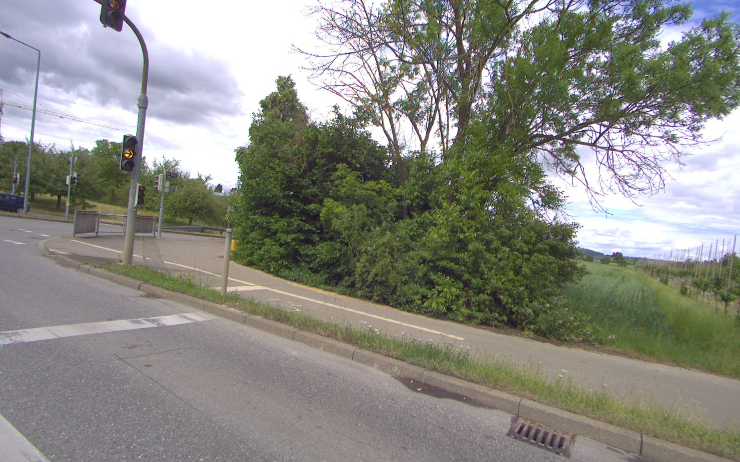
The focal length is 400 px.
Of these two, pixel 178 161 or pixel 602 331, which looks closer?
pixel 602 331

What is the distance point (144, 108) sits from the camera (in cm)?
979

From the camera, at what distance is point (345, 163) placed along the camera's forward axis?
1392 cm

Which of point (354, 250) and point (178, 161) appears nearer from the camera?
point (354, 250)

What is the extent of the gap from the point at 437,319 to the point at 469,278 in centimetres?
139

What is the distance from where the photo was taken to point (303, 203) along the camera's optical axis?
14.1m

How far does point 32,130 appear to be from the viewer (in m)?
25.7

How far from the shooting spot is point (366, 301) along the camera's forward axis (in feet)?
35.6

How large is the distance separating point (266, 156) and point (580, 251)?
12.2 meters

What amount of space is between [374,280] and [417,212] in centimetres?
328

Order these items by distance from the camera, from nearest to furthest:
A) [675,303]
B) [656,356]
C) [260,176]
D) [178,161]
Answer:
[656,356]
[260,176]
[675,303]
[178,161]

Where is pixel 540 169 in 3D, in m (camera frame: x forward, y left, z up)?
(11.86, -5.10, 1.77)

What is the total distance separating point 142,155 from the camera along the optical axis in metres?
9.86

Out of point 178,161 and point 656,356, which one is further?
point 178,161

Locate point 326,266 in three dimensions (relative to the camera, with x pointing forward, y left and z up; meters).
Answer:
(12.61, 1.38, -1.09)

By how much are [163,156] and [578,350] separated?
53.0 m

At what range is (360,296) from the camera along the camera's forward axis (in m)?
10.8

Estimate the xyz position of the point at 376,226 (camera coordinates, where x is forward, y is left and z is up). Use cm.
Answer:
(1161, -21, 11)

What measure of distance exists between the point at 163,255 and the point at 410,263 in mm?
9258

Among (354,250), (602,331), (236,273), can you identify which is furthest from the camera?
(236,273)

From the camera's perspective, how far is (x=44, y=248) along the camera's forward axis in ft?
38.8

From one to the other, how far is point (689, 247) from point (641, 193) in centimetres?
2198

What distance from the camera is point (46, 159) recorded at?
130 ft
